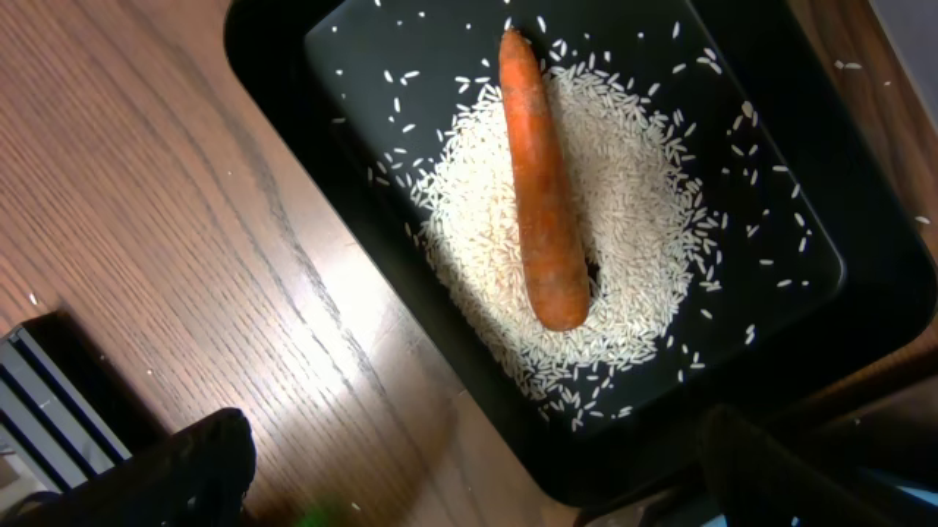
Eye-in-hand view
Question: how much distance between gripper fingers and the carrot @ 551,249
In centimetres, please. No need to be exact.
Answer: About 12 cm.

Question: What side-to-side motion aligns the claw with the black tray @ 861,312? In centimetres, please. No need to be exact.
Answer: Best guess: 18 cm right.

Question: Depth of the black tray @ 861,312 from the viewer? In centimetres, please. No need to be exact.
Answer: 22 cm.

